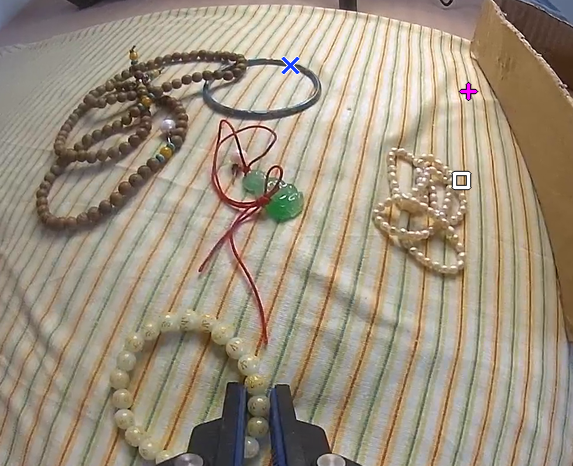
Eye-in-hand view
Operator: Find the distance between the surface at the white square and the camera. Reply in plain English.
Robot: By my estimate, the surface at the white square is 0.167 meters from the camera.
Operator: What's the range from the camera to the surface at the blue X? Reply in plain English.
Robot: The picture puts the surface at the blue X at a depth of 0.222 meters.
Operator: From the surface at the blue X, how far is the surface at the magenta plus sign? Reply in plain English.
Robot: The straight-line distance between the surface at the blue X and the surface at the magenta plus sign is 0.121 meters.
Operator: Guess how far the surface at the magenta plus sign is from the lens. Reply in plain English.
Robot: The surface at the magenta plus sign has a depth from the camera of 0.213 meters.
